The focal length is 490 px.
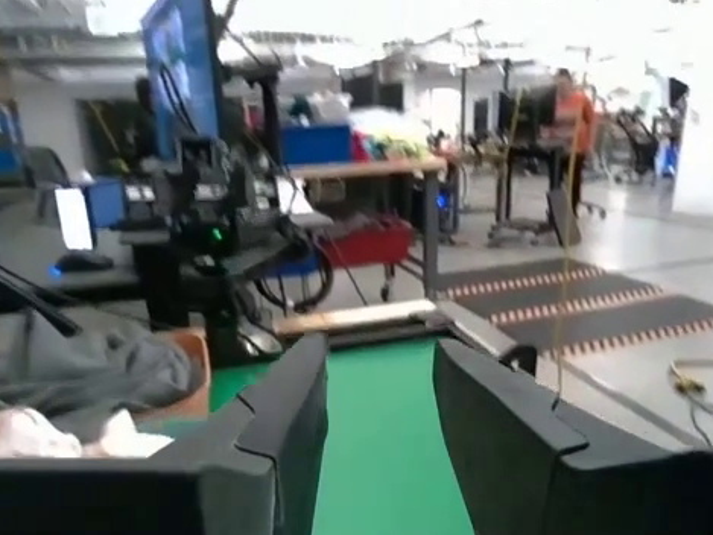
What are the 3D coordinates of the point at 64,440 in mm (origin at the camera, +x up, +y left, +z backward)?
(-119, 202, -329)

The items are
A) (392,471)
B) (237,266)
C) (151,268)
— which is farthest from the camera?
(151,268)

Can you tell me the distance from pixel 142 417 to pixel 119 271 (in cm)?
73.0

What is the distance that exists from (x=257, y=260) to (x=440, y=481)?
1.344 feet

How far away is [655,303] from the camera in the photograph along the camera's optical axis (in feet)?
11.35

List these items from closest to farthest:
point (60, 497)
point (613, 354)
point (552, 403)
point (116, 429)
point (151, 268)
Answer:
1. point (60, 497)
2. point (552, 403)
3. point (116, 429)
4. point (151, 268)
5. point (613, 354)

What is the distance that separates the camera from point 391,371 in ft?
2.37

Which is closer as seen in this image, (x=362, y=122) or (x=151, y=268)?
(x=151, y=268)

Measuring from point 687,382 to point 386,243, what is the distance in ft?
5.63

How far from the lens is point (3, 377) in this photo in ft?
1.28

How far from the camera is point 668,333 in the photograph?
9.725ft

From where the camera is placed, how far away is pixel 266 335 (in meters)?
0.77

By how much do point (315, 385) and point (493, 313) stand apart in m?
3.40

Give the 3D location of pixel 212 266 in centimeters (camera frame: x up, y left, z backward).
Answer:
(0.1, 21.0, -70.7)

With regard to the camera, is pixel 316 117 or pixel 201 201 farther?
pixel 316 117

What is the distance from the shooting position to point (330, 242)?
2988mm

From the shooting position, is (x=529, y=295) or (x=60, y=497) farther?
(x=529, y=295)

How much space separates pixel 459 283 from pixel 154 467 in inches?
158.20

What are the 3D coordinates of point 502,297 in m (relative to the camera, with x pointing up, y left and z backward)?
(-0.217, -1.060, -3.635)

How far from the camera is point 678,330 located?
3.01 m

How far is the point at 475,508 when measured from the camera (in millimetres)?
85

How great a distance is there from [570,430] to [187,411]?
0.41m

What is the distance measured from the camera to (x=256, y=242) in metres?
0.80
